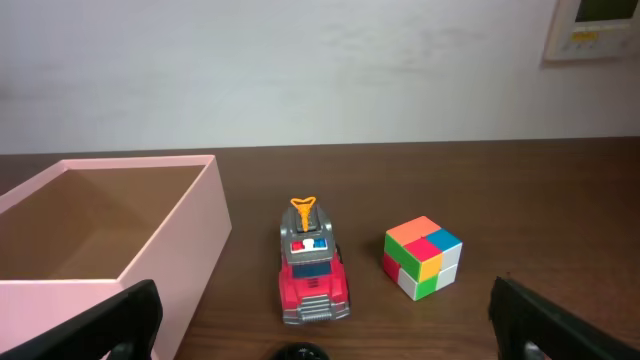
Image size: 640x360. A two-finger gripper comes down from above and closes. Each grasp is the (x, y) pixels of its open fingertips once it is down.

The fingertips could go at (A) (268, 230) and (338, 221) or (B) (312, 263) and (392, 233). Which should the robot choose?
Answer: A

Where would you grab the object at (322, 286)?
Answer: [[270, 258], [350, 253]]

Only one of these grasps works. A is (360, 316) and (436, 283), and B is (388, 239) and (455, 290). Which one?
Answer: B

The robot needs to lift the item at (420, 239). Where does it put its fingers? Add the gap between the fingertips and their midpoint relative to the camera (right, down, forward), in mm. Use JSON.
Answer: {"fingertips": [[373, 255], [468, 268]], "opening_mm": 88, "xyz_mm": [99, 80, 313]}

